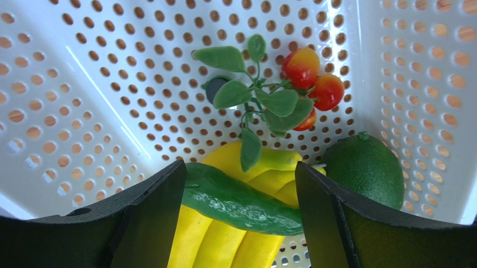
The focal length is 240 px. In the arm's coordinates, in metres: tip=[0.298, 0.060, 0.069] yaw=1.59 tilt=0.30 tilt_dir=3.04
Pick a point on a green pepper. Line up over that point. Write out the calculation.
Green pepper: pixel (235, 204)
Going straight down, the gripper lands at: (239, 128)
Error right in the picture ≈ -0.003 m
Error up in the picture ≈ -0.023 m
Picture right, in the arm's axes = (cos(yaw), sin(yaw)) = (cos(1.59), sin(1.59)) = (-0.019, 1.000)
Picture up, in the arm's axes = (-sin(yaw), cos(yaw)) = (-1.000, -0.019)
Move = error right * picture right + error up * picture up = -0.003 * (-0.019, 1.000) + (-0.023) * (-1.000, -0.019) = (0.023, -0.003) m
Target = tip + move = (0.298, 0.060) + (0.023, -0.003) = (0.321, 0.057) m
Length of the move = sqrt(0.023^2 + (-0.003)^2) = 0.023 m
Lined up before moving (within 0.02 m)? 0.023 >= 0.02, so no
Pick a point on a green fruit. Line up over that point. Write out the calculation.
Green fruit: pixel (363, 170)
Going straight down, the gripper lands at: (239, 128)
Error right in the picture ≈ 0.090 m
Error up in the picture ≈ -0.019 m
Picture right, in the arm's axes = (cos(yaw), sin(yaw)) = (cos(1.59), sin(1.59)) = (-0.019, 1.000)
Picture up, in the arm's axes = (-sin(yaw), cos(yaw)) = (-1.000, -0.019)
Move = error right * picture right + error up * picture up = 0.090 * (-0.019, 1.000) + (-0.019) * (-1.000, -0.019) = (0.017, 0.090) m
Target = tip + move = (0.298, 0.060) + (0.017, 0.090) = (0.315, 0.150) m
Length of the move = sqrt(0.017^2 + 0.090^2) = 0.092 m
Lined up before moving (within 0.02 m)? 0.092 >= 0.02, so no
